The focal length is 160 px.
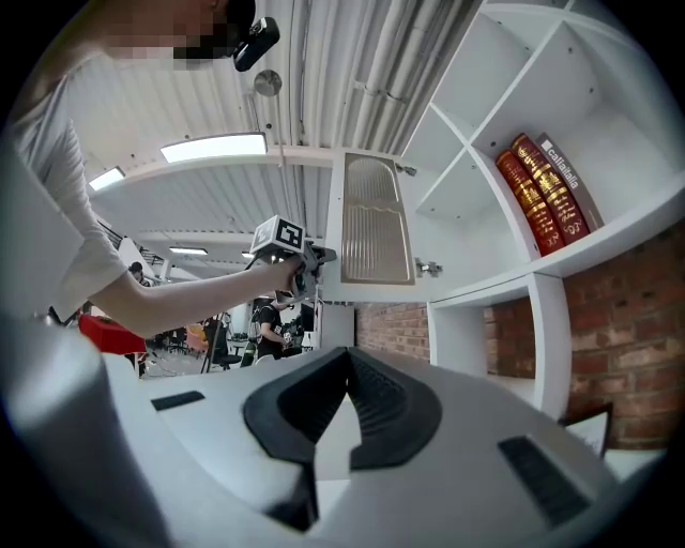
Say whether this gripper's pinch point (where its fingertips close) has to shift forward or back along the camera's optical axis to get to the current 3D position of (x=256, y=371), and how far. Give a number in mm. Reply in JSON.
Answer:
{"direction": "back", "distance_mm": 38}

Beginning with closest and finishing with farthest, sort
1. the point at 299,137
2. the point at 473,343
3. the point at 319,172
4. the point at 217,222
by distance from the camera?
1. the point at 473,343
2. the point at 299,137
3. the point at 319,172
4. the point at 217,222

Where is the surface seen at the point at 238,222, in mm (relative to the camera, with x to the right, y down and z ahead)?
(-2140, -967, 2813)

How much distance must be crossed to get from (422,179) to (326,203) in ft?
6.65

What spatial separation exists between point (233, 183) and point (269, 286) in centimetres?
253.7

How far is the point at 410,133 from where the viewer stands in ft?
3.35

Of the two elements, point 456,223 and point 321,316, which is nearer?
point 456,223

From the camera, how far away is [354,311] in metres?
2.55

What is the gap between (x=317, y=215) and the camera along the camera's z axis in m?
2.71

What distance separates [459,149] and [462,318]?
68.6 cm

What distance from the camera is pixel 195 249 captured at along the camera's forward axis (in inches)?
130.21

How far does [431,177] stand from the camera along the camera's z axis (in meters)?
0.62

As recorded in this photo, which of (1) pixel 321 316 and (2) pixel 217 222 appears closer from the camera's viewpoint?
(1) pixel 321 316

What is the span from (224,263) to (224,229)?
1590mm

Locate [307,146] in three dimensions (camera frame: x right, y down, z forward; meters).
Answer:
(-0.414, -1.357, 1.488)

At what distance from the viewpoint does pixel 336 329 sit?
2.37 m

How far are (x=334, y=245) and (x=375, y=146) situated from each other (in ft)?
3.93

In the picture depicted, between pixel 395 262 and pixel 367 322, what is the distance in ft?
5.54

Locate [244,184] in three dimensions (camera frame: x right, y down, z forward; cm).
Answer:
(-145.0, -123.4, 194.5)

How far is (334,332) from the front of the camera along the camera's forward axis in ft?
7.68

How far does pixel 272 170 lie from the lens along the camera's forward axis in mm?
1775

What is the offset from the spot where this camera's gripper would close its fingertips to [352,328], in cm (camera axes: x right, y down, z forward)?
(11.4, 83.2, 230.8)

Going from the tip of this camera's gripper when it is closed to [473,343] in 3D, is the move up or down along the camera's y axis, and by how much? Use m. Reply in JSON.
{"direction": "down", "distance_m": 0.169}

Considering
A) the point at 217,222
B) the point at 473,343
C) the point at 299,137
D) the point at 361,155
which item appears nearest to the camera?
the point at 473,343

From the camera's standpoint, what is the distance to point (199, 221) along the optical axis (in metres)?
2.65

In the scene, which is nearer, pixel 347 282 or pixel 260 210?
pixel 347 282

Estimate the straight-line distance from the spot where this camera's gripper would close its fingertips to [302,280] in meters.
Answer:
0.23
